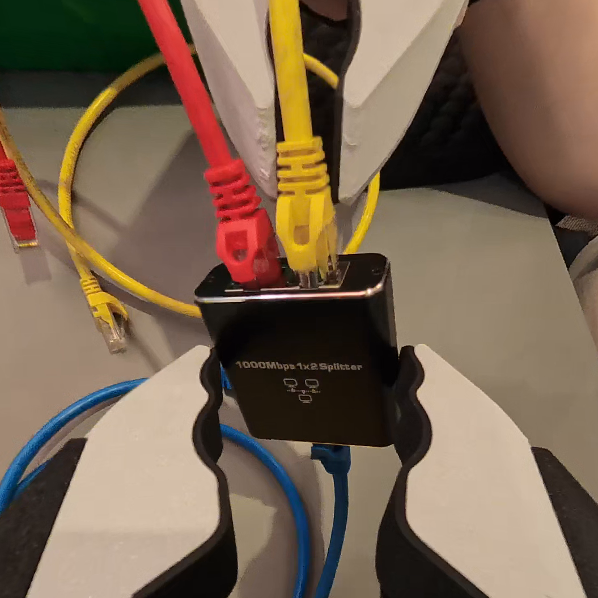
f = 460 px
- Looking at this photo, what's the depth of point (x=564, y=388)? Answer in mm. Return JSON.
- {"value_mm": 279}
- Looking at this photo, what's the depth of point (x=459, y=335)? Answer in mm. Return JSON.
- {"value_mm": 281}
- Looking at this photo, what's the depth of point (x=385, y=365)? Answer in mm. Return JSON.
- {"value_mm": 123}
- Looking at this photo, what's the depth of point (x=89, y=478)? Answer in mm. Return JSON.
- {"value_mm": 78}
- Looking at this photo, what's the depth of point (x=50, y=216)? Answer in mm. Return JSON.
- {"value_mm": 233}
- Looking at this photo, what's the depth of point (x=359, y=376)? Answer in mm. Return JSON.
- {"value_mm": 125}
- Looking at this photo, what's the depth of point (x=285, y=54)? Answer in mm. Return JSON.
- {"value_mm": 106}
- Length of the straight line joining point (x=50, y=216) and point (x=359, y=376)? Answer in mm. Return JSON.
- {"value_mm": 182}
